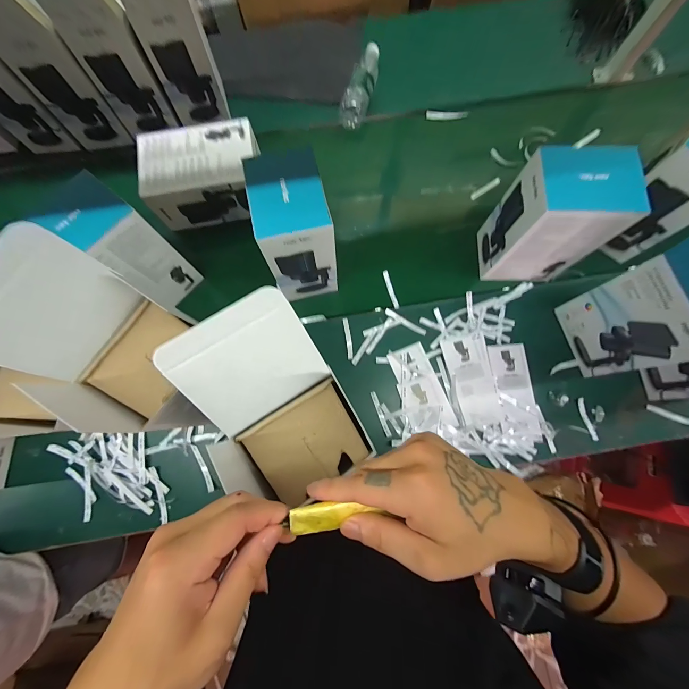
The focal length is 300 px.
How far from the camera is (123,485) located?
567 mm

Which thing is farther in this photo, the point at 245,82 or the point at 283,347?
the point at 245,82

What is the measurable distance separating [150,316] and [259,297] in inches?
7.87

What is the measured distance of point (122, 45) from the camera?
573mm

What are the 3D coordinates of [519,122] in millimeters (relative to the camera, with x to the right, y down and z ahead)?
(567, -720, 985)

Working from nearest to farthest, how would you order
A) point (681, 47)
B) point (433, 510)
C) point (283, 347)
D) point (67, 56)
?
point (433, 510), point (283, 347), point (67, 56), point (681, 47)

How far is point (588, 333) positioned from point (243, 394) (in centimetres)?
61.9

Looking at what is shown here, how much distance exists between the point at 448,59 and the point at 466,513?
1320 millimetres

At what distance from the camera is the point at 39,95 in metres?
0.64

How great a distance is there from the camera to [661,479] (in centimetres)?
82.4

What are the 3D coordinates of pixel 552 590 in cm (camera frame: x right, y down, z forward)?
(15.8, 18.7, 23.0)

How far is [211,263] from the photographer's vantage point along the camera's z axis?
0.78 meters

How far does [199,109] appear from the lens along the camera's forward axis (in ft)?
2.36

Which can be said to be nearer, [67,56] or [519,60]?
[67,56]

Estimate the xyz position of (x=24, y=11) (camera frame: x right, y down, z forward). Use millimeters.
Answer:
(-544, -565, 518)

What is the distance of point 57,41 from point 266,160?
1.510 ft

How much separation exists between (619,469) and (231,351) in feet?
5.48

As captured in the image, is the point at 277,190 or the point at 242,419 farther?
the point at 277,190

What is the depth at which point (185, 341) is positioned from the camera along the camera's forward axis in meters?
0.30

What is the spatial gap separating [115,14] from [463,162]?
1309 mm

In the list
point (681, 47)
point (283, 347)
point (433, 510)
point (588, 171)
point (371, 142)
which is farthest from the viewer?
point (371, 142)

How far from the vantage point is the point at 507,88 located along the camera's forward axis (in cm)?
93.7

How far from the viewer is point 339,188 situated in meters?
1.57
